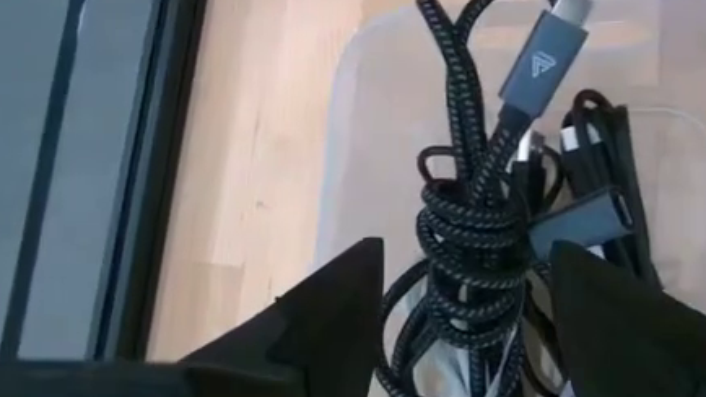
140 inches: is the point at (20, 205) farther than that from the camera? Yes or no?
Answer:
No.
Is the point at (597, 36) out past 3 inches from the camera? Yes or no?
Answer:
Yes.
Need the farther of the point at (101, 12) and the point at (610, 347) from the camera. Reply in plain English.
Answer:
That's the point at (101, 12).
Of the point at (117, 225) and the point at (95, 161), which has the smaller depth? Reply in plain English.
Answer:
the point at (117, 225)
